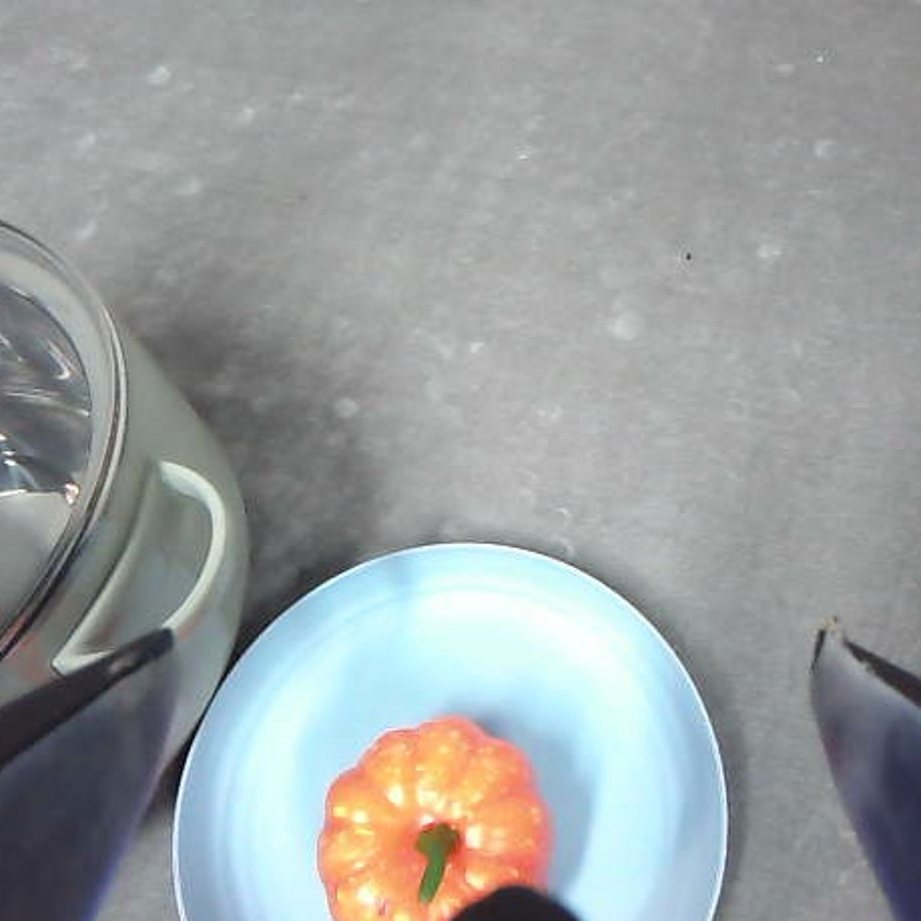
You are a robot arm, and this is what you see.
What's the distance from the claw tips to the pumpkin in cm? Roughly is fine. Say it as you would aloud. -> eighteen centimetres
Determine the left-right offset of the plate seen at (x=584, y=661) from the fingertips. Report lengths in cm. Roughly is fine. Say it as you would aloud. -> right by three centimetres
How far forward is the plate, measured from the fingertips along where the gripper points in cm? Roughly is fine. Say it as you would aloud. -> twenty centimetres
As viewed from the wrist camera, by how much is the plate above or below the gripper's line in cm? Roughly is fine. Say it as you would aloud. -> down by thirteen centimetres
